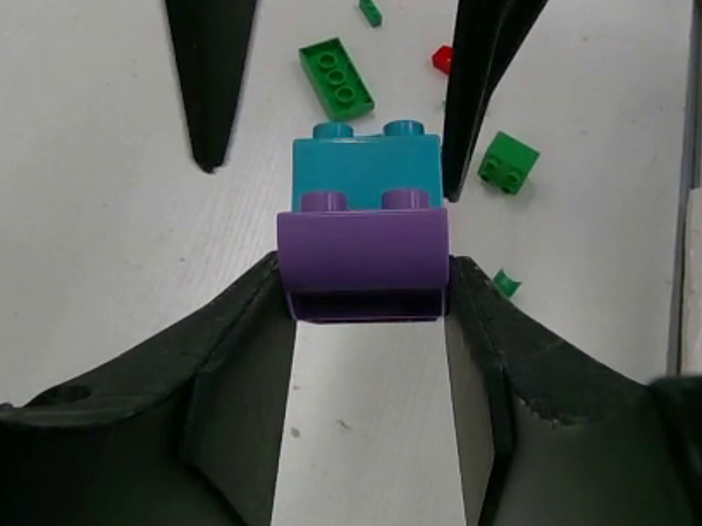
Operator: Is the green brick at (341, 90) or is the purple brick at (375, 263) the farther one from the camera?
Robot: The green brick.
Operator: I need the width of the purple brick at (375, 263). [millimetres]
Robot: 31 millimetres.
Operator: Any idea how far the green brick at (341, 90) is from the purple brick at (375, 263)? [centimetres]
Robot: 36.0 centimetres.
